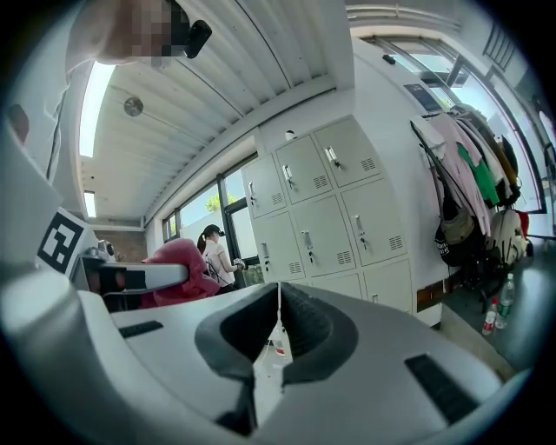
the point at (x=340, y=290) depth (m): 0.6
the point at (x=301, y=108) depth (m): 1.2
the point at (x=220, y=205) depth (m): 1.9
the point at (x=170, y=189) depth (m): 2.1
